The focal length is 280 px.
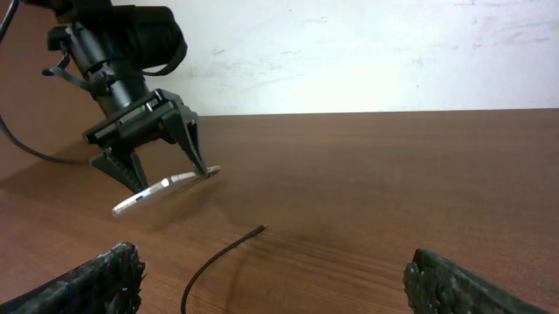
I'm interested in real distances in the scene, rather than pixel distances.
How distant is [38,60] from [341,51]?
2.868 feet

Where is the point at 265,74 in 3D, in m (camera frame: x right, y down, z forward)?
(-0.029, -0.198, 0.686)

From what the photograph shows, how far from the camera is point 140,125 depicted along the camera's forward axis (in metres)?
0.299

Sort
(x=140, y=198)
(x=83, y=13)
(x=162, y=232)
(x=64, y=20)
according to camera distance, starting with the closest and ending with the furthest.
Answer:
(x=140, y=198)
(x=83, y=13)
(x=64, y=20)
(x=162, y=232)

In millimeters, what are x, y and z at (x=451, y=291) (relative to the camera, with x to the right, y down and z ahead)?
(45, 35, 73)

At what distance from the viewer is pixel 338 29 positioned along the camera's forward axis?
22.05 inches

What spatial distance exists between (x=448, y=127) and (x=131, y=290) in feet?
1.753

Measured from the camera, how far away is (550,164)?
1.164 ft

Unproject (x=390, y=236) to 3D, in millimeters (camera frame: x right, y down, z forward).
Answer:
(126, 89, 311)

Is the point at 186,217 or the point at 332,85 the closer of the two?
the point at 186,217

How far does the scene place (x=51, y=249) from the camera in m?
0.426

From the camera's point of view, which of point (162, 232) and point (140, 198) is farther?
point (162, 232)

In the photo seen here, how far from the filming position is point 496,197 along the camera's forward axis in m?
0.326

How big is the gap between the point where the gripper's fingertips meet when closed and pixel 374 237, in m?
0.252

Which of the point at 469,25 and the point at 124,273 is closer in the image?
the point at 124,273

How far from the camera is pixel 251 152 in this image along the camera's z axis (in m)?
0.570

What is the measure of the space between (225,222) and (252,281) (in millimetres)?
113

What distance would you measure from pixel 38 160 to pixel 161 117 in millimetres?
782

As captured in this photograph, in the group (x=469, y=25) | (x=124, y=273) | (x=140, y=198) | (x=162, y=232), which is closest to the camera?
(x=124, y=273)

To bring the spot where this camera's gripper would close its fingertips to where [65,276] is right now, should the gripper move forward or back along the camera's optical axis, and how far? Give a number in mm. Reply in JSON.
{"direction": "back", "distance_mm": 26}

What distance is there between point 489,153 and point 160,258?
475mm

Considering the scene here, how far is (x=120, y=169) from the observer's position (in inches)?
12.43

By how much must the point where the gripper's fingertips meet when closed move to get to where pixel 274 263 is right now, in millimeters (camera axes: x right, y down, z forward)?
(-2, 84, 218)

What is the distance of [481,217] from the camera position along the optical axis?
0.306 meters

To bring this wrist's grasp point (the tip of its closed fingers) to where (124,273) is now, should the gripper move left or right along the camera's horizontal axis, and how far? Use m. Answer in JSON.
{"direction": "left", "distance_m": 0.046}

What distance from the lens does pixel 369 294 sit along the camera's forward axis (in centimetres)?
25.9

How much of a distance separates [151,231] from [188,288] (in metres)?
0.140
